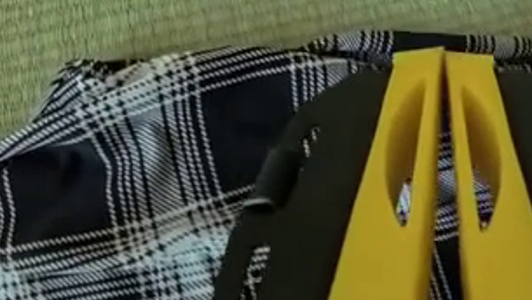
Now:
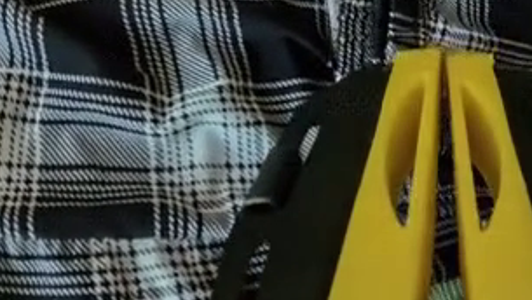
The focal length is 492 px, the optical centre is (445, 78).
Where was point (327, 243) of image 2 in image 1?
on the gripper
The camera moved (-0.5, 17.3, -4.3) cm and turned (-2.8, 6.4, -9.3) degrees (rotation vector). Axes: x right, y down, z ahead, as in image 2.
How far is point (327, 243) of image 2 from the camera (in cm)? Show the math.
Same point in image 1: it moves with the camera, so can't triangulate
Estimated depth ≈ 7.7 cm
